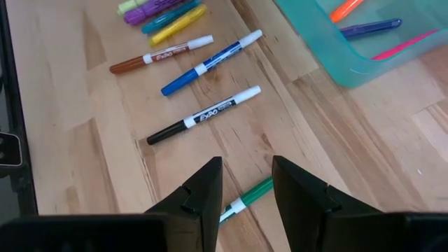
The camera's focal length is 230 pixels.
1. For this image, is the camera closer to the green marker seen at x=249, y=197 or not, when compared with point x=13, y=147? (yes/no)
Yes.
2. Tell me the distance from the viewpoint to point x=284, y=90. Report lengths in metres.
Approx. 0.25 metres.
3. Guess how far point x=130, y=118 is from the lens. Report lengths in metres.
Approx. 0.27 metres.
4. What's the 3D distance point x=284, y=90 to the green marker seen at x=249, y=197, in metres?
Approx. 0.12 metres.
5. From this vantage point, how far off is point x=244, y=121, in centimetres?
Approx. 25 centimetres.
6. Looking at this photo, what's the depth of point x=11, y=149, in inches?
Approx. 10 inches.
